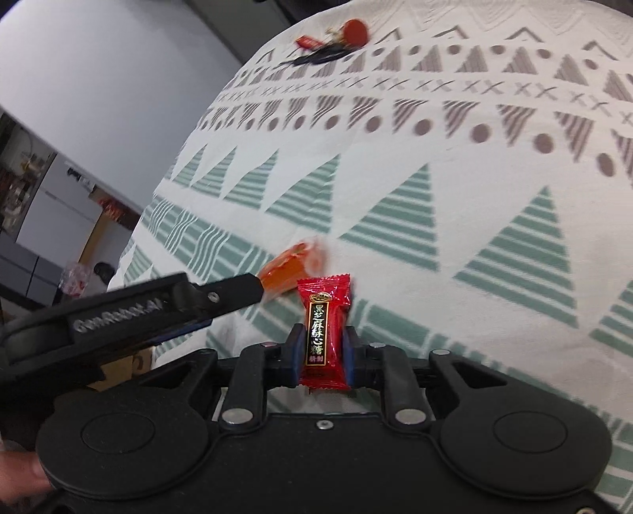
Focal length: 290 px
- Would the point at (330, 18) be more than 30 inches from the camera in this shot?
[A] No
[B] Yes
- A
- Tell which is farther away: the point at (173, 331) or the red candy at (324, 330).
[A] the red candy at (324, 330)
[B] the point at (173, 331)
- A
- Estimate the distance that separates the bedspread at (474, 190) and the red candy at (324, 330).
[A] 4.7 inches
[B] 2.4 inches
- A
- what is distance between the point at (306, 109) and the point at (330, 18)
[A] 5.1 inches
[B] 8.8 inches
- B
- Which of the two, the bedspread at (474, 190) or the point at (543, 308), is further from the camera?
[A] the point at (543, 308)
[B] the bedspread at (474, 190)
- B
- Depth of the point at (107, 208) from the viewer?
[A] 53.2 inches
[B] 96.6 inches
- A
